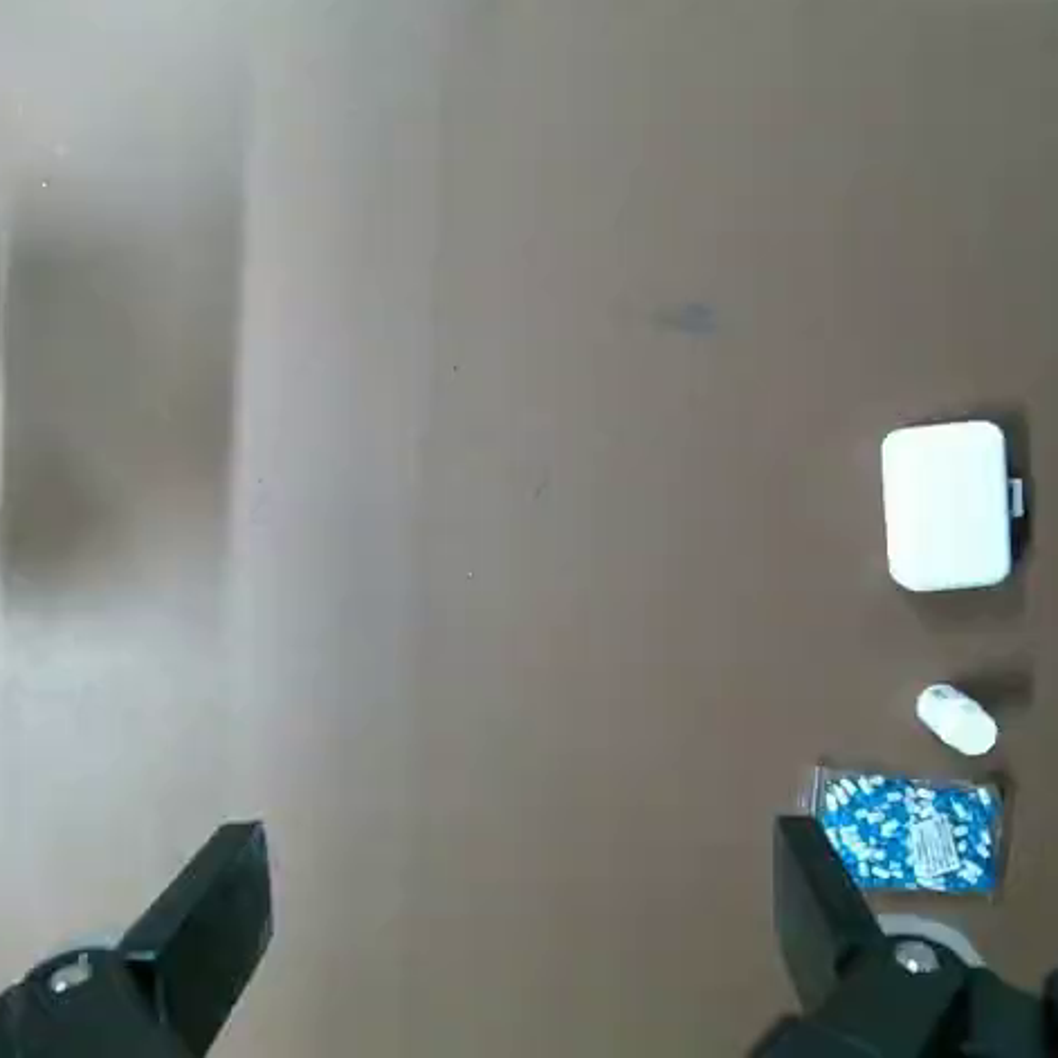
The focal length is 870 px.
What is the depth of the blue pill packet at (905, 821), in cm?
62.0
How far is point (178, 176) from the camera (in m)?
0.58
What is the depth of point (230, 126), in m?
0.57
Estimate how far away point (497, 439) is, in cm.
59.5
